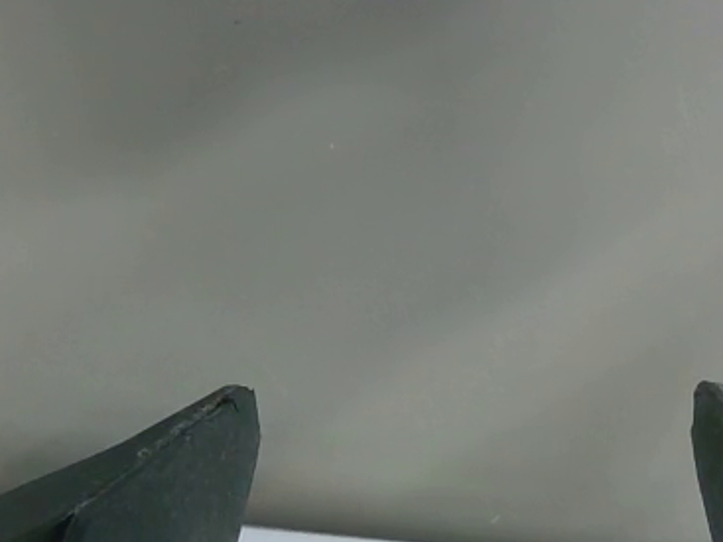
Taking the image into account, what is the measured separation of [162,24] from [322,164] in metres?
0.050

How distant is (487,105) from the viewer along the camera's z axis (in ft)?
0.705

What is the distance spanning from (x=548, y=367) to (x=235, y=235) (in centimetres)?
11.1

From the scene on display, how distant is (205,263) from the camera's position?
208mm

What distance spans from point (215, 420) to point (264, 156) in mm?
91

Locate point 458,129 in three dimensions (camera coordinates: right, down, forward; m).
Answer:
(0.027, -0.039, 0.215)

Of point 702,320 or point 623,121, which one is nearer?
point 623,121

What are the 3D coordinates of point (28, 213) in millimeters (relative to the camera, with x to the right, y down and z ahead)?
(-78, -13, 194)

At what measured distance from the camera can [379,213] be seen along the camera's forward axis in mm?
217

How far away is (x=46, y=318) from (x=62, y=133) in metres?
0.046

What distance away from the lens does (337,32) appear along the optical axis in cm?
19.9

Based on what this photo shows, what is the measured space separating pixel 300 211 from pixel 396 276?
3.4 cm

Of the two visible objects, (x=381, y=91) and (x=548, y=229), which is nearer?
(x=381, y=91)

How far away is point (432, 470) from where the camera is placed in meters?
0.249

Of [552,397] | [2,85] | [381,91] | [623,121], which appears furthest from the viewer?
[552,397]

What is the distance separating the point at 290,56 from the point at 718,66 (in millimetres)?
133

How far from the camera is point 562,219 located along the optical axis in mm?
233

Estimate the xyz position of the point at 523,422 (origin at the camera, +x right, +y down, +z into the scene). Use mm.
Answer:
(54, 51, 253)

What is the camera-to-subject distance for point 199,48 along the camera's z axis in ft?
0.631

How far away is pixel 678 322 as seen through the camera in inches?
10.15

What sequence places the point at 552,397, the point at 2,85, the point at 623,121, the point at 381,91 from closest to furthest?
the point at 2,85
the point at 381,91
the point at 623,121
the point at 552,397

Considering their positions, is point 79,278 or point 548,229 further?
point 548,229

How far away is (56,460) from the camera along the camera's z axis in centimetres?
21.4
